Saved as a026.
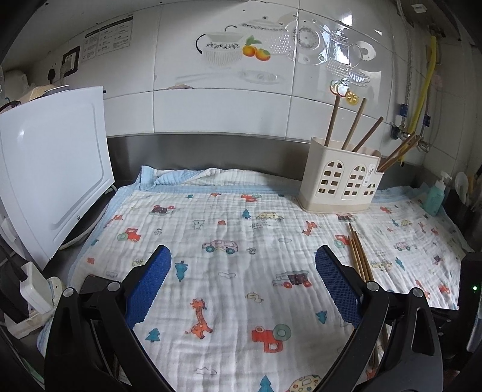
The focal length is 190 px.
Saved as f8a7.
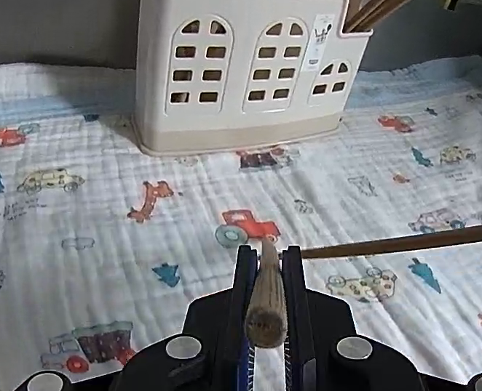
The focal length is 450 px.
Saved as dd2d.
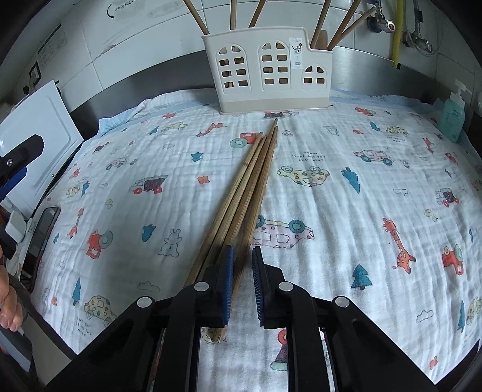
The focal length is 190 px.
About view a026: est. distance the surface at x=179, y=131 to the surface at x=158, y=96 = 104 mm.
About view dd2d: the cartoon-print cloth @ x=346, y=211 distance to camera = 138 mm.
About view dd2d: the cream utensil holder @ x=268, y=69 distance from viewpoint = 213 mm.
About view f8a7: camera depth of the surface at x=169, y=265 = 276 mm.
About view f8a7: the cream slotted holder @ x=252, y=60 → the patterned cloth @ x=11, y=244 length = 213 mm.
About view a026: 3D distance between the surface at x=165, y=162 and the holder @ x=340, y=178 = 397 mm.
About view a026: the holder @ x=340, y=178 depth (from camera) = 325 mm.
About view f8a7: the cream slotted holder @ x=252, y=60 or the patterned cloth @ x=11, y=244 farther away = The cream slotted holder.
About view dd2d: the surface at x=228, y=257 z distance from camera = 105 mm.
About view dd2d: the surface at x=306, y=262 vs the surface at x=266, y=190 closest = The surface at x=306, y=262.
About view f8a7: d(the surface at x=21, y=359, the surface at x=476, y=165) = 427 mm.
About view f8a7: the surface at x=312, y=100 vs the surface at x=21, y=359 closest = The surface at x=21, y=359.
